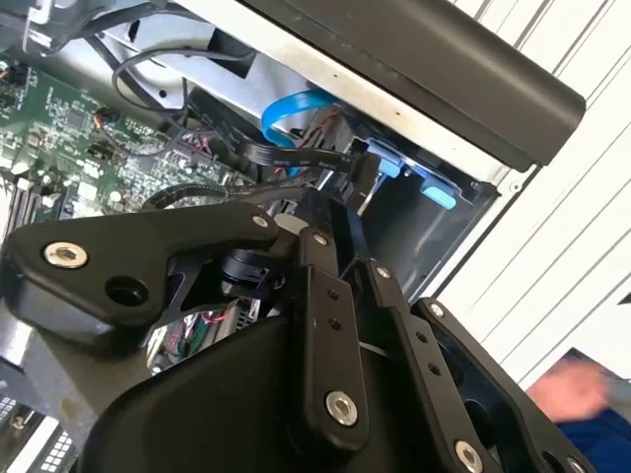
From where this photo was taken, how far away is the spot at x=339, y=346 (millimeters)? 79 millimeters
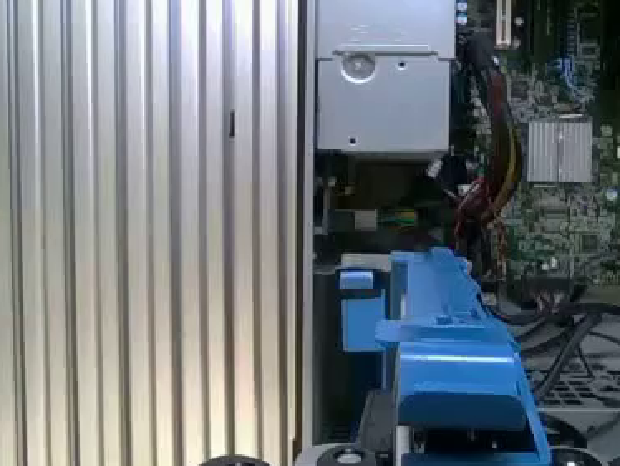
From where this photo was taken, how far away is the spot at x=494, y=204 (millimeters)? 391 millimeters
